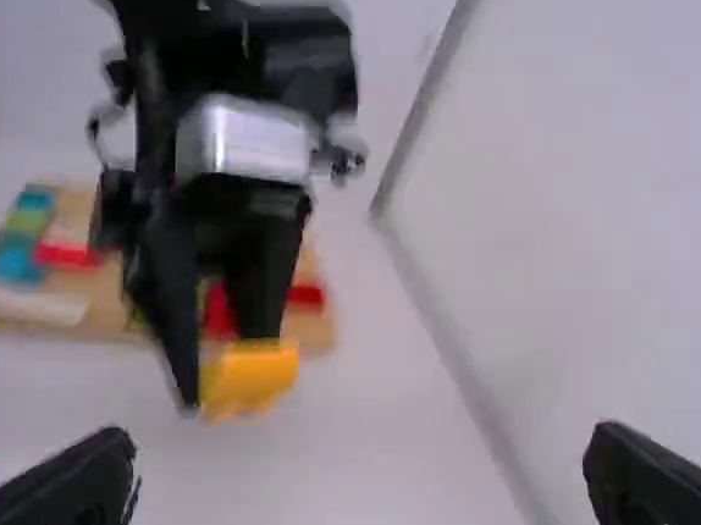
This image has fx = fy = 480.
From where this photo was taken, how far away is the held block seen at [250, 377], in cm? approximately 17.8 cm
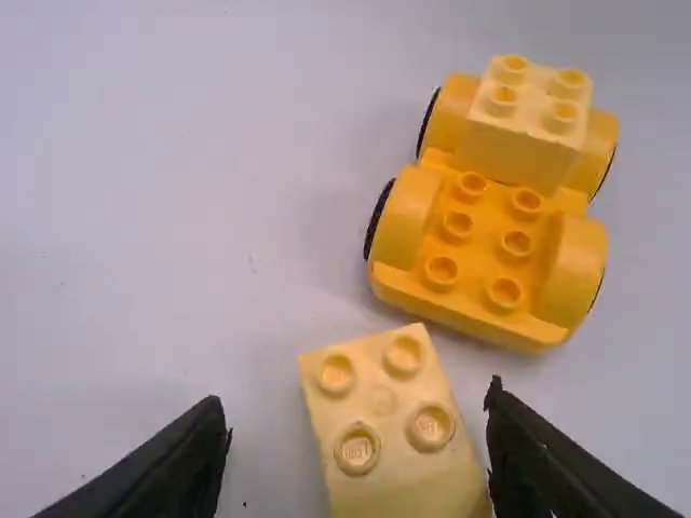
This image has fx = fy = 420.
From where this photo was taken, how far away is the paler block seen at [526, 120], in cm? approximately 11.5 cm
